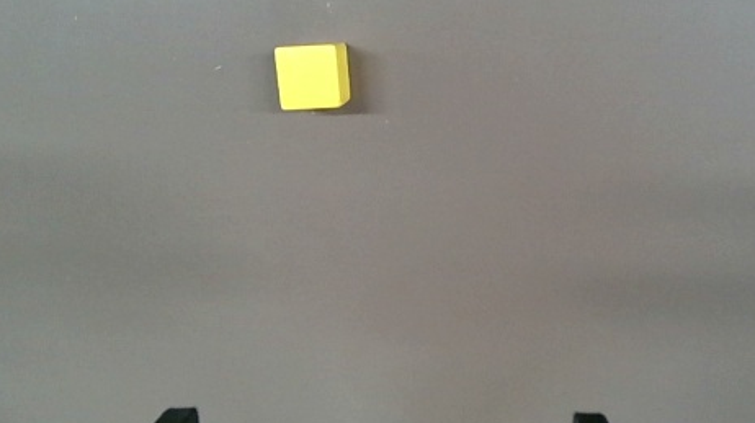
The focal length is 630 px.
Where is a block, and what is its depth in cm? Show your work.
Pixel: (316, 69)
Edges: (278, 79), (348, 75)
Size in the image = √((348 - 278)² + (79 - 75)²) = 70 px
Actual size ≈ 5.6 cm
Depth = focal length × actual size / size in the image = 630 × 5.6 / 70 = 50.4 cm
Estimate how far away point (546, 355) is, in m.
0.613
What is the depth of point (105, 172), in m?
0.585
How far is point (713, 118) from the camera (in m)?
0.541
